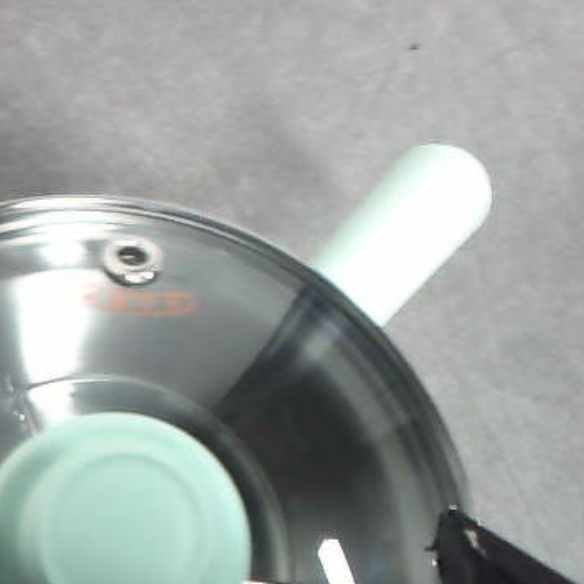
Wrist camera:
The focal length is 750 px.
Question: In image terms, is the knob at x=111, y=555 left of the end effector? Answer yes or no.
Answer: yes

